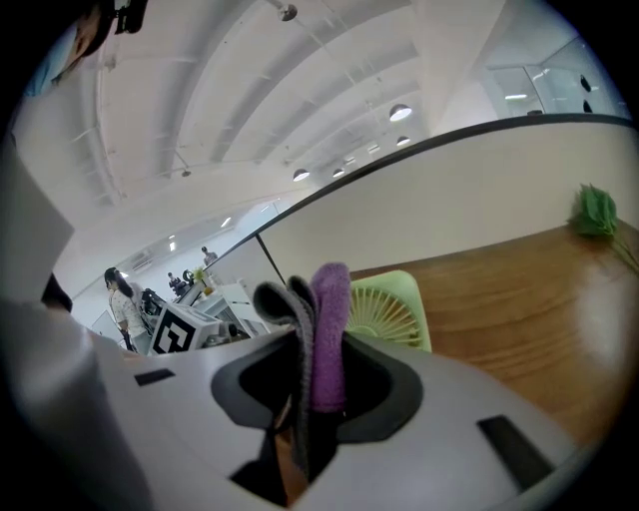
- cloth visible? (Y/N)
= Y.
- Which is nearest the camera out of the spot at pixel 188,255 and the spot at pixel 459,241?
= spot at pixel 459,241
